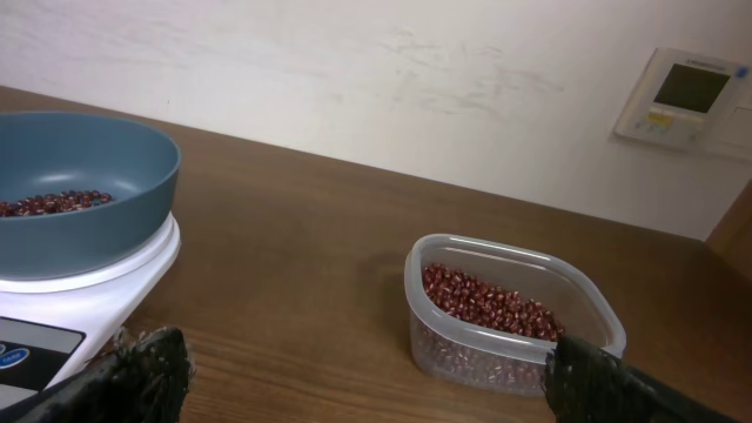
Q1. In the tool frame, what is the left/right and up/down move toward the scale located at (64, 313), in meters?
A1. You'd move 0.208 m to the left and 0.097 m down.

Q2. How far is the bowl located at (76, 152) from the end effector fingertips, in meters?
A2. 0.365 m away.

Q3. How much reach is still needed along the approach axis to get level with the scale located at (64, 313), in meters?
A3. The scale located at (64, 313): 0.129 m.

